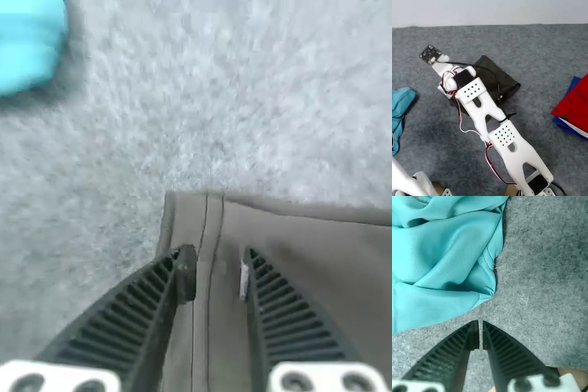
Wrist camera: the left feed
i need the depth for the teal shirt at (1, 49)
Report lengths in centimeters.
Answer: about 16.7 cm
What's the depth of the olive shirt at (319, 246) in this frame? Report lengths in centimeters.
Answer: about 17.0 cm
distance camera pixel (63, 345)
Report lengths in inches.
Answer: about 3.3 in
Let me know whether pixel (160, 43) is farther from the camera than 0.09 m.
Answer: yes
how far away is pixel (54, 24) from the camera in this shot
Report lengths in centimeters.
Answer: about 17.5 cm
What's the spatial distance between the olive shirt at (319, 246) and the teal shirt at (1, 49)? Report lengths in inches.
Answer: about 6.6 in
